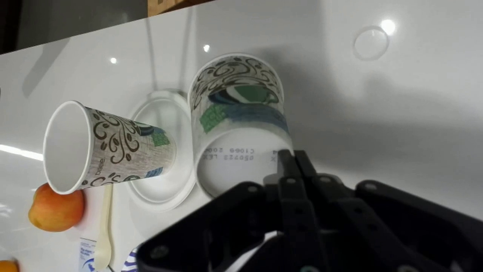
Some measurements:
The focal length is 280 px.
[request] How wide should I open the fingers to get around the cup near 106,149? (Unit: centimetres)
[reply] about 7.5 cm
